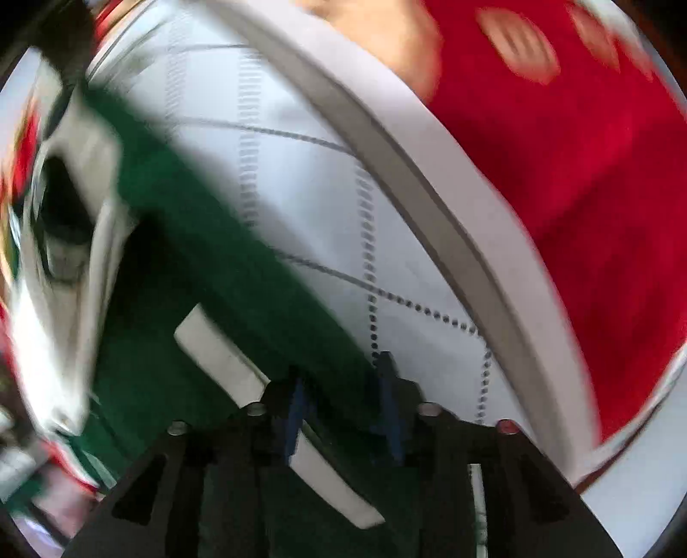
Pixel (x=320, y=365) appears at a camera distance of 9.7cm.
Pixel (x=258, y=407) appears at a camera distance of 7.2cm.
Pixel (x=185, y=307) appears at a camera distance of 9.5cm.
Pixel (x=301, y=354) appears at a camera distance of 9.6cm.
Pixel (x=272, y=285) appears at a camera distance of 9.4cm.
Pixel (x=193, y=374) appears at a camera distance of 9.7cm.
